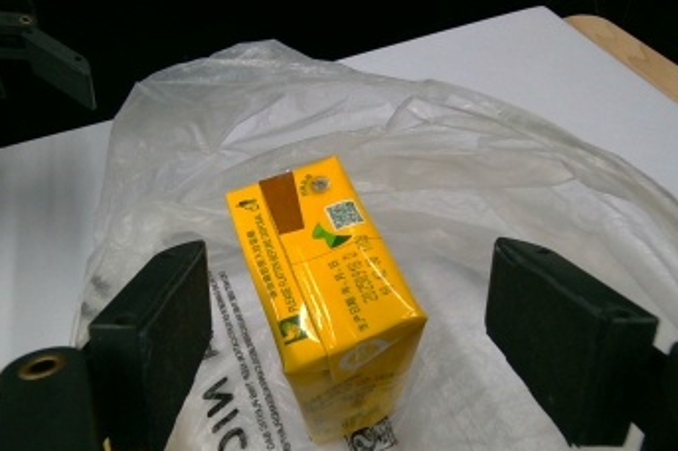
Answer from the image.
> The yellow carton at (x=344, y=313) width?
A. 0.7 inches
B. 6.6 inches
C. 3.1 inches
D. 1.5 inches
D
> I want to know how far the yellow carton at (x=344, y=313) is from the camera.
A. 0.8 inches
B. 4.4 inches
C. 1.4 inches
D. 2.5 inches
B
